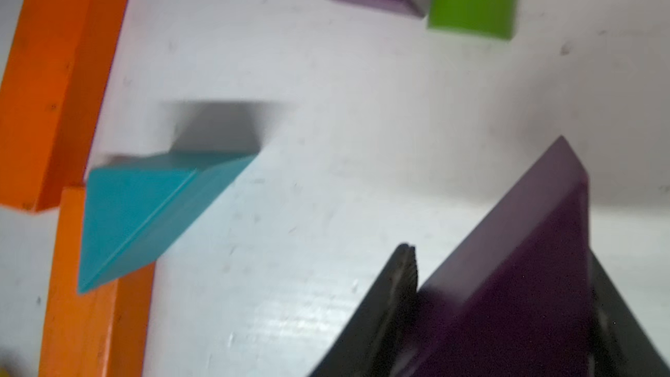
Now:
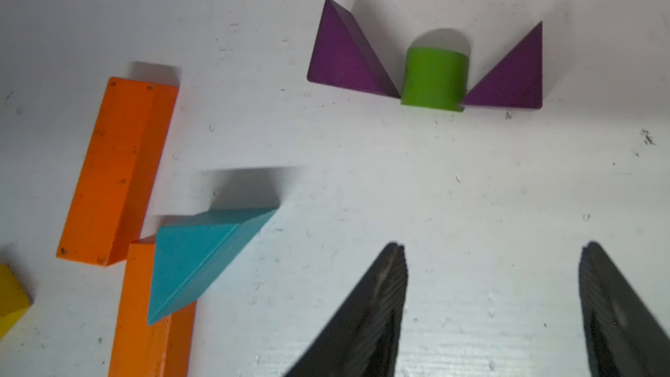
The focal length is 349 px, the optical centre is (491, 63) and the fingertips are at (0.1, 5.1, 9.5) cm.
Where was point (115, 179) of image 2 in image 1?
[42, 104]
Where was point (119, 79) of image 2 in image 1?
out of view
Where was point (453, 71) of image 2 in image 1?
out of view
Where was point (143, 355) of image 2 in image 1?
[82, 327]
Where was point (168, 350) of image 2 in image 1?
[115, 322]
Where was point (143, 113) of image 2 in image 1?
[78, 20]
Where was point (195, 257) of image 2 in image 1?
[140, 211]
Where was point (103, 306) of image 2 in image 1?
[38, 261]
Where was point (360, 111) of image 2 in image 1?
[367, 33]
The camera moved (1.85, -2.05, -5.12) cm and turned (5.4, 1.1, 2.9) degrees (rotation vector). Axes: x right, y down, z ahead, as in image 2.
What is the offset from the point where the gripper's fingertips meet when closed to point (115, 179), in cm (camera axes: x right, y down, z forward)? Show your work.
Match in image 1: (42, 104)
Lens distortion: small
Corrected for the turn = (42, 104) rotated by (-5.4, -1.1, -2.9) degrees = (18, 163)
Disparity in x = 18 - 115 = -97 px
Pixels from centre = 18 - 491 = -473 px
Depth = (focal length × move right - pixels from centre × move ahead) / disparity = (349 × 1.85 - (-473) × (-5.12)) / (-97) = (645.65 - 2421.76) / (-97) = -1776.11 / (-97) = 18.3 cm
Right of the camera ≈ -19.8 cm
Down from the camera ≈ 5.7 cm
From the fingertips = (right, down, depth) - fingertips = (-19.8, 5.7, 18.3) - (0.1, 5.1, 9.5) = (-19.9, 0.6, 8.8) cm
Would the fingertips close on that exact spot? no
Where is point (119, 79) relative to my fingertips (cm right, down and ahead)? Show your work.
Match in image 1: out of view, so can't triangulate
Depth ≈ 19.3 cm
Right of the camera ≈ -20.7 cm
Down from the camera ≈ 0.8 cm
From the fingertips = (right, down, depth) - fingertips = (-20.7, 0.8, 19.3) - (0.1, 5.1, 9.5) = (-20.8, -4.3, 9.8) cm
Would the fingertips close on that exact spot? no
